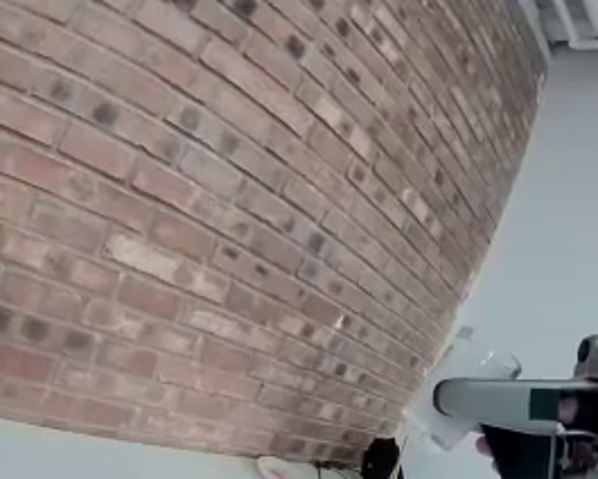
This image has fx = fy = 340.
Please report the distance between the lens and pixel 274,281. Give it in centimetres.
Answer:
about 69 cm
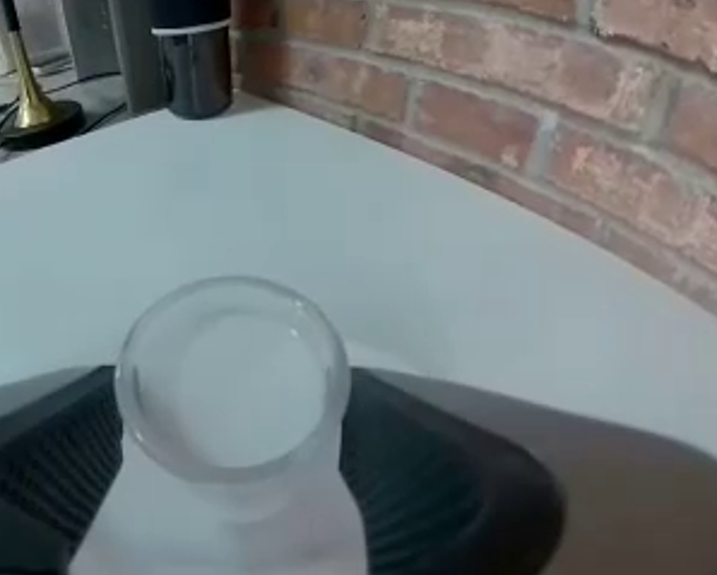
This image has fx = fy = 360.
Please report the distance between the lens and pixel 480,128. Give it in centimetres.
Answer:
about 30 cm
